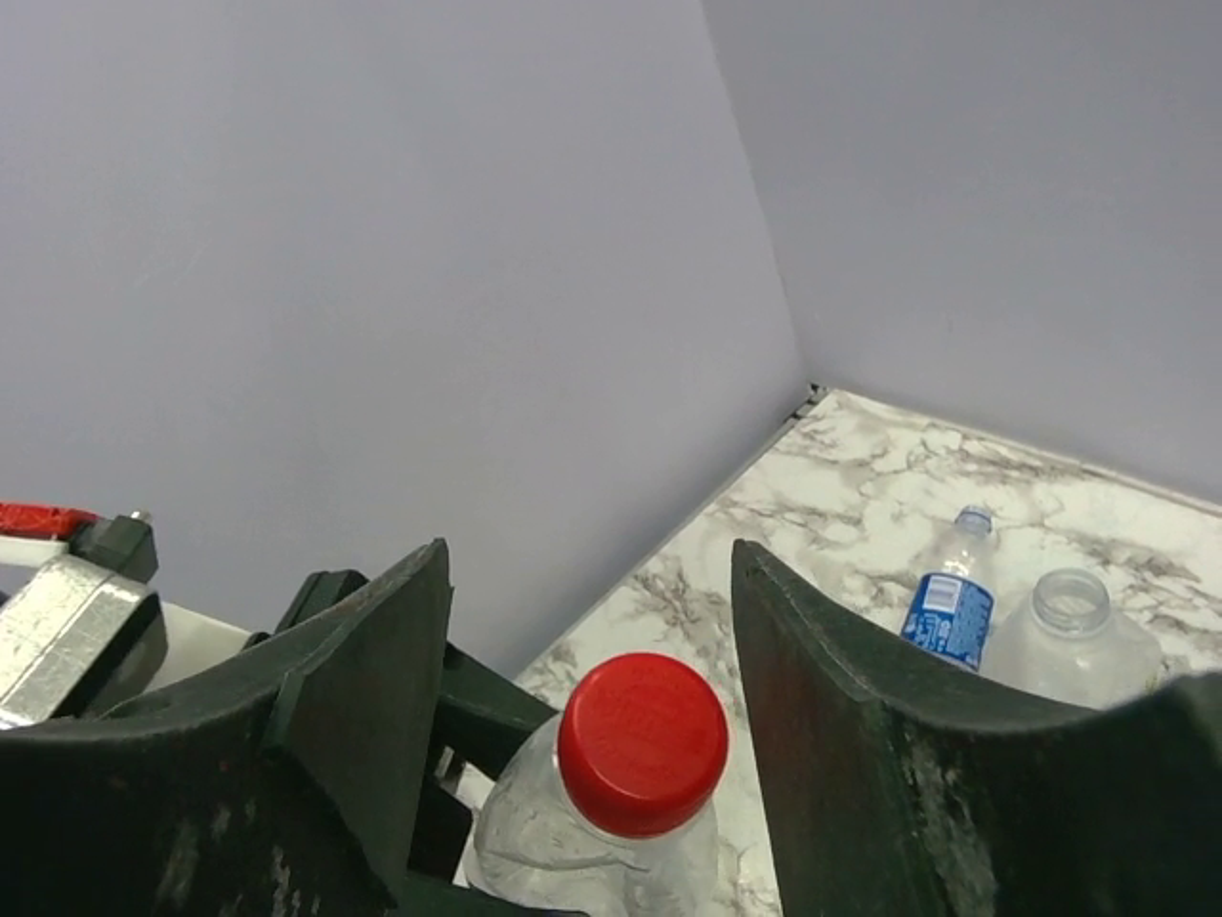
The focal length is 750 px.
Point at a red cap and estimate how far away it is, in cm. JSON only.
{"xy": [642, 744], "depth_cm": 13.5}
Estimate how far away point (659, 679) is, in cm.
14.4
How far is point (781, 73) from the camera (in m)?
0.712
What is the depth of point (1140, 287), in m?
0.592
